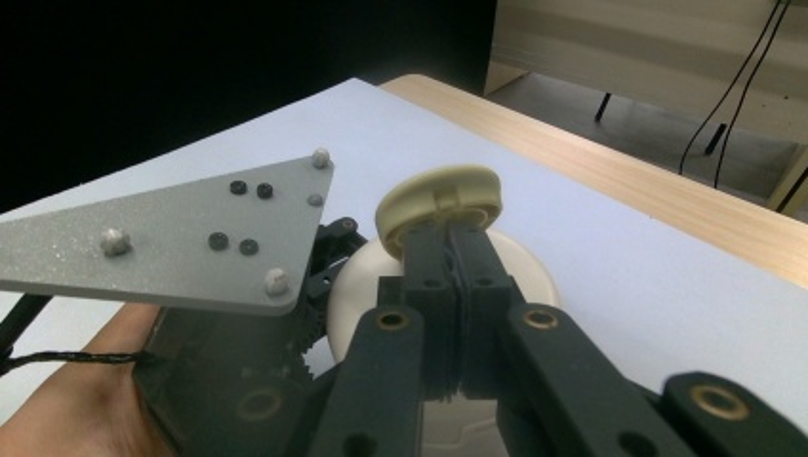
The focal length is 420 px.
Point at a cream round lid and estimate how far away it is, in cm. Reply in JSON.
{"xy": [439, 195], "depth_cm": 10.1}
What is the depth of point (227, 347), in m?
0.13
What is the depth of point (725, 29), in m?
1.05
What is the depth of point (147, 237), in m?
0.09
